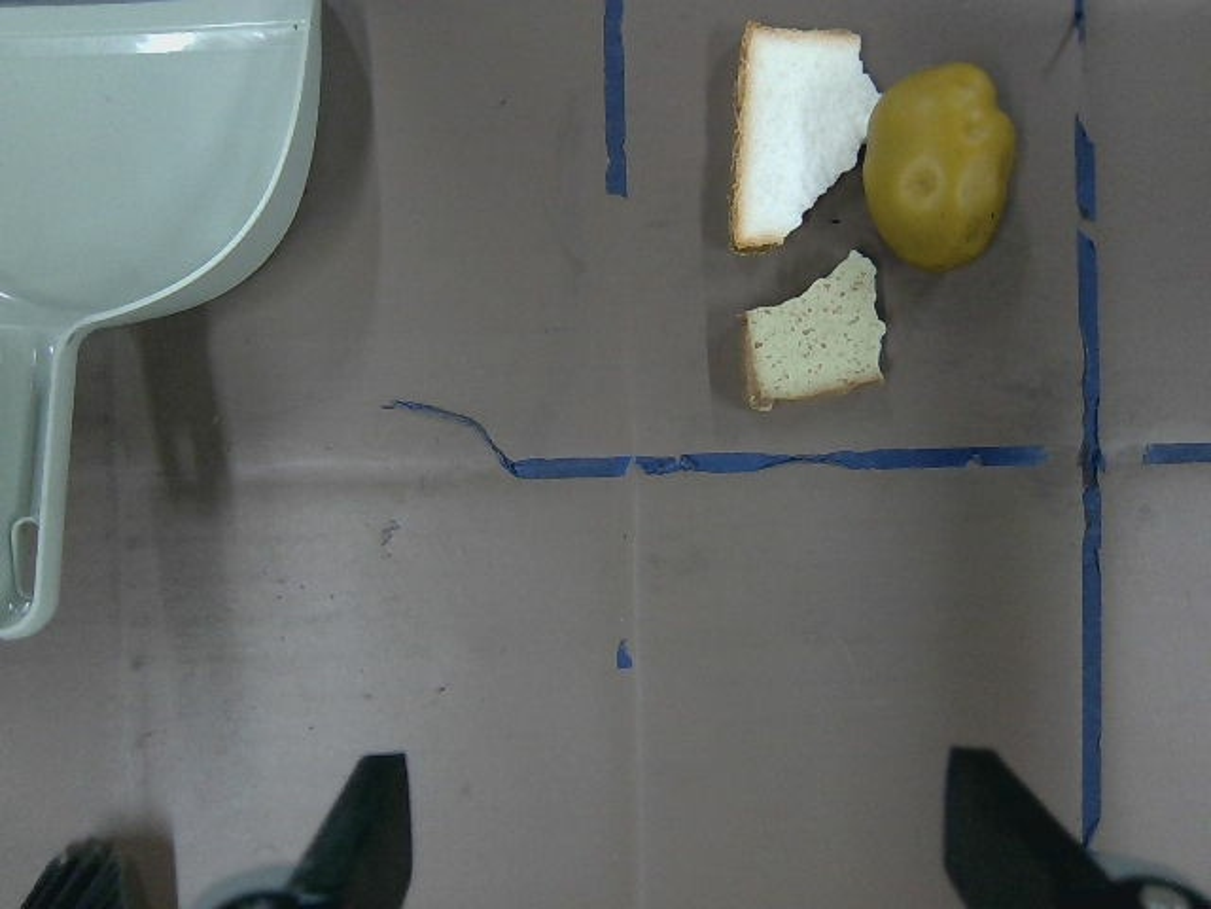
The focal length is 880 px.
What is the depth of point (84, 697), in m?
0.44
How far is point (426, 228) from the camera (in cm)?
43.6
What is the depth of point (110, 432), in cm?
43.5
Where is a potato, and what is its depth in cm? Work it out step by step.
Location: (939, 167)
Endpoints: (927, 269), (950, 62)
Span in pixels = √((950 - 927)² + (269 - 62)²) = 208 px
Real span ≈ 9.2 cm
Distance from the camera = focal length × real span / span in pixels = 880 × 9.2 / 208 = 38.9 cm
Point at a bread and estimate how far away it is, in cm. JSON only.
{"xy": [797, 135], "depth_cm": 42.2}
